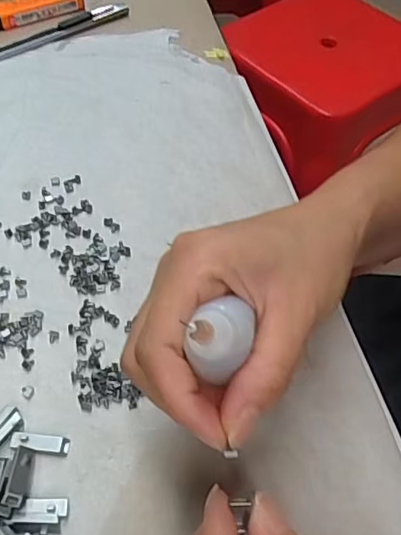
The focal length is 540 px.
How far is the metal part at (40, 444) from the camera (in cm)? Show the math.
Edge pixels: (10, 439), (69, 447)
Actual size ≈ 2.6 cm
Size in pixels = √((69 - 10)² + (447 - 439)²) = 60 px
Distance = focal length · actual size / size in pixels = 540 · 2.6 / 60 = 23.4 cm
